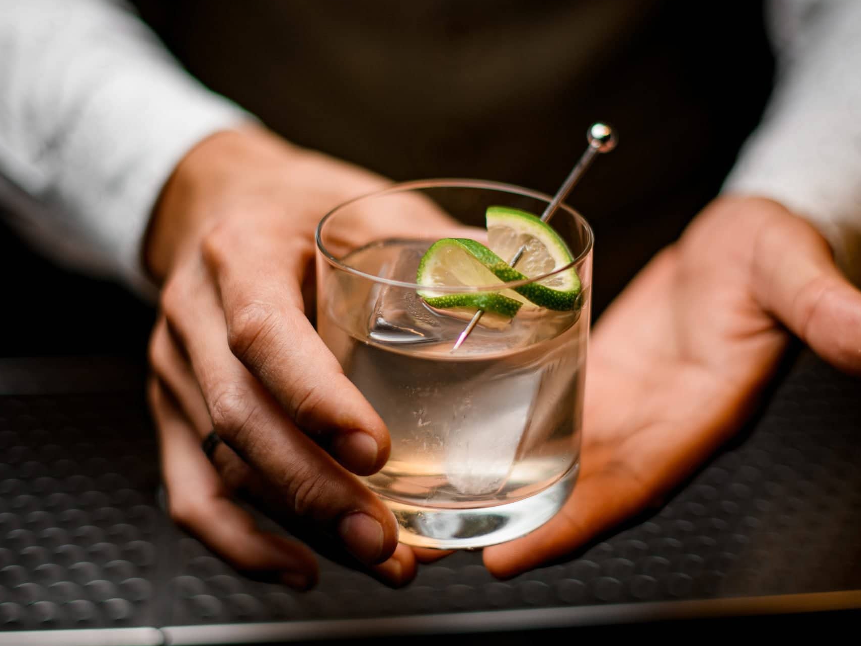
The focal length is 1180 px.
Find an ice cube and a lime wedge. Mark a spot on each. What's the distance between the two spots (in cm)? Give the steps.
Ice cube: pixel (490, 434), depth: about 35.5 cm
Lime wedge: pixel (466, 274), depth: about 34.0 cm
Gap across the image: about 4.9 cm
Depth gap = 35.5 - 34.0 = 1.5 cm
Distance = sqrt(gap across the image^2 + depth gap^2) = sqrt(4.9^2 + 1.5^2) = 5.1 cm
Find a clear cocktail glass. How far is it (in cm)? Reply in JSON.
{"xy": [472, 389], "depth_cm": 34.8}
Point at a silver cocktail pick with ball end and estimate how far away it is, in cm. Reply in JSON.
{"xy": [593, 149], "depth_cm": 37.7}
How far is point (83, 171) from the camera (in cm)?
47.8
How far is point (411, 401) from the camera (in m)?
0.35
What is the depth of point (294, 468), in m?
0.34
